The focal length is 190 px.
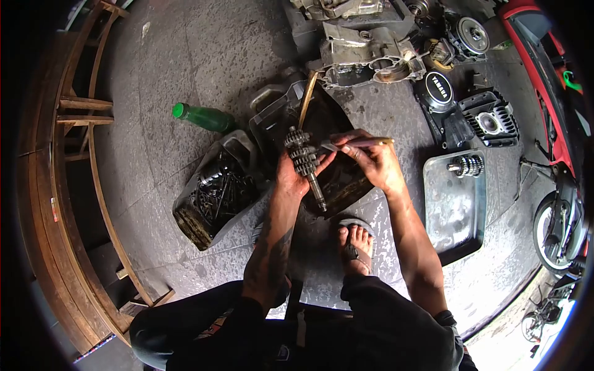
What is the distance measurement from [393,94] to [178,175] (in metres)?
0.693

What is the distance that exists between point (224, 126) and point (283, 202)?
248mm

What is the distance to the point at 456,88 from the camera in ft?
1.348

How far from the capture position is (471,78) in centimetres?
38.0

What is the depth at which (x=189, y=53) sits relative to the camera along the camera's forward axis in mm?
458

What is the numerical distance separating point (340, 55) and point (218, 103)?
0.367m

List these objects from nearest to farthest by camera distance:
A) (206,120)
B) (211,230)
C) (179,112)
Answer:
(179,112) → (206,120) → (211,230)

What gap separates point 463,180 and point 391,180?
39.7 cm

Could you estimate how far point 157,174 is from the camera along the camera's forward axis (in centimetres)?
52.6

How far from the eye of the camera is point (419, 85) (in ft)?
1.324

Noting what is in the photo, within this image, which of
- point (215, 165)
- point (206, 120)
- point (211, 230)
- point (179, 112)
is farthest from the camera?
point (211, 230)

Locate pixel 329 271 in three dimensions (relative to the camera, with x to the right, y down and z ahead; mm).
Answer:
(70, 259, 527)

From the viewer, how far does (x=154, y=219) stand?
55.5 cm

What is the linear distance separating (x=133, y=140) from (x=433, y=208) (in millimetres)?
1110

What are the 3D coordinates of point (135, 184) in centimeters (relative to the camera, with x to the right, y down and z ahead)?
(-69.7, 0.0, 54.3)

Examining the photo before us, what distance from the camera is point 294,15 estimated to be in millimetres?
295

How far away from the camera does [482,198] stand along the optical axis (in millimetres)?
422

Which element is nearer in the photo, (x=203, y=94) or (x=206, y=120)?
(x=206, y=120)

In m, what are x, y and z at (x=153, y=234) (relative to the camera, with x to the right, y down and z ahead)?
(-0.615, 0.201, 0.564)

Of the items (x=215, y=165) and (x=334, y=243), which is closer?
(x=215, y=165)

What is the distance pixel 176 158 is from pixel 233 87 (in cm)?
29.2

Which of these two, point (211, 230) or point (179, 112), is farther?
point (211, 230)

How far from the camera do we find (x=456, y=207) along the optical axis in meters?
0.464
